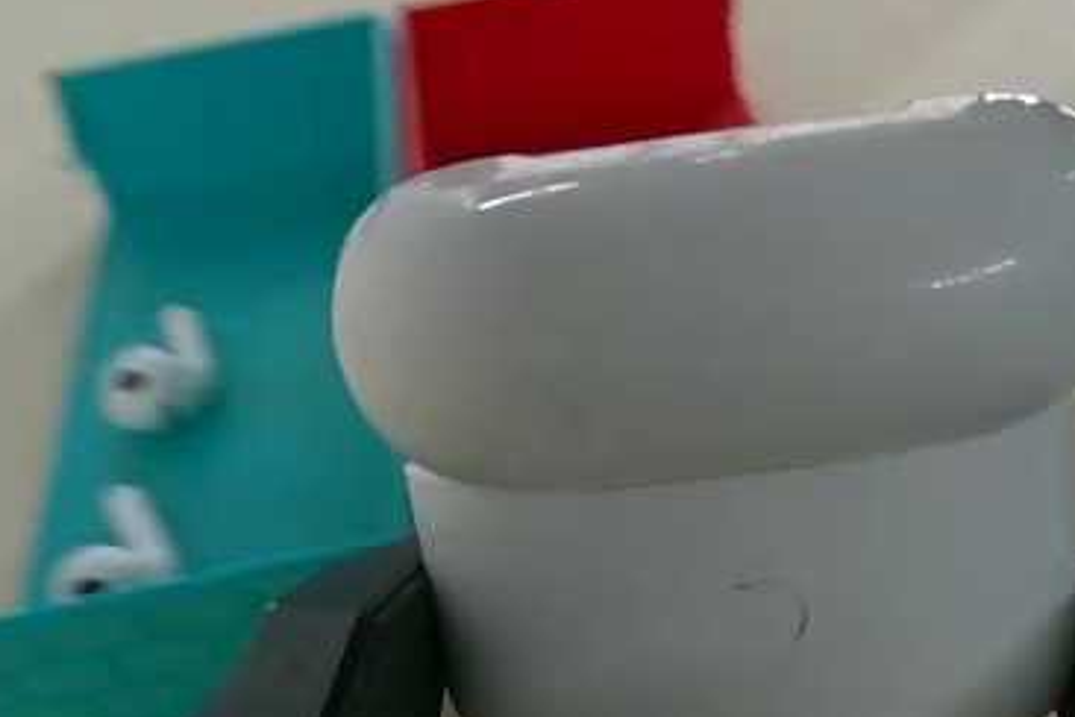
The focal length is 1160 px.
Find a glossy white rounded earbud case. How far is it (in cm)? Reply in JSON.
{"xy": [721, 395], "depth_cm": 7.5}
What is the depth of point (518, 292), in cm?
7.5
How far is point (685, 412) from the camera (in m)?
0.075
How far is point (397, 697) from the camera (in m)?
0.081
